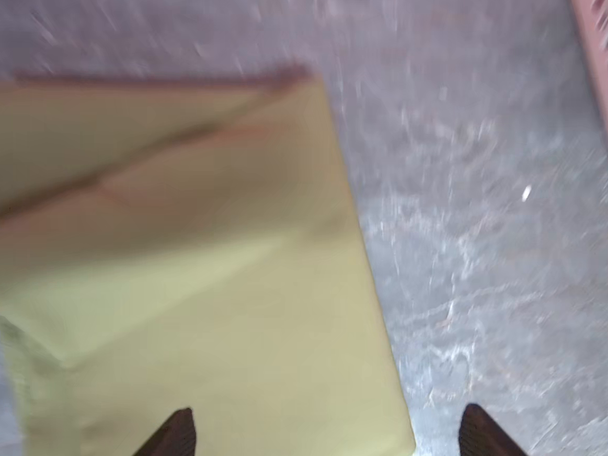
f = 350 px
From where this photo was taken, how far away is the spot at pixel (515, 426) in cm?
25.0

Identify whichever of the spot at pixel (466, 380) and the spot at pixel (229, 236) lies farther from the camera.
spot at pixel (466, 380)

Depth estimate for the spot at pixel (60, 402), please. [cm]
19.4

Along the optical axis, what's the offset from the spot at pixel (389, 307) to the spot at pixel (576, 124) in cm?
3.6

The spot at pixel (50, 366) — depth in cm?
19.4

how far the spot at pixel (466, 380) from the spot at pixel (515, 426)
[cm]
5.2

